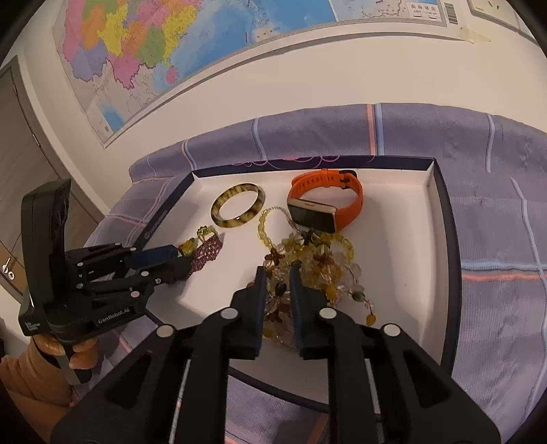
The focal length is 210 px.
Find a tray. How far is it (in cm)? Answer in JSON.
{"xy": [403, 238], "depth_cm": 13.7}
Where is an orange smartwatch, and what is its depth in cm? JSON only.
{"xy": [323, 218], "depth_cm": 15.5}
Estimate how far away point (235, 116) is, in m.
0.310
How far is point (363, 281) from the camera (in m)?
0.129
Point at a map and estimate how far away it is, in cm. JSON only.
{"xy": [149, 60], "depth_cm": 24.9}
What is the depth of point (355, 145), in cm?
24.4
